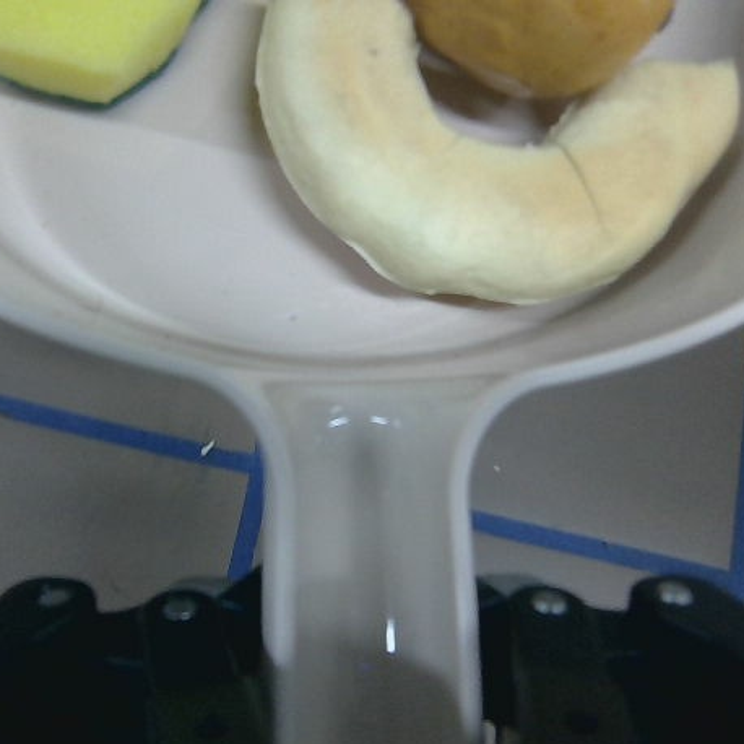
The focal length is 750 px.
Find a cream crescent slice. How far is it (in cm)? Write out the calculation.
Pixel: (445, 210)
Edge pixels: (263, 119), (688, 197)
Apparent size = sqrt((688 - 263)^2 + (197 - 119)^2) = 432 px
Actual size: about 9.1 cm
Distance = focal length * actual size / apparent size = 750 * 9.1 / 432 = 15.8 cm
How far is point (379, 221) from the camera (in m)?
0.15
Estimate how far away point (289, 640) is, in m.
0.11
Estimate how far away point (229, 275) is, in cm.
17.0
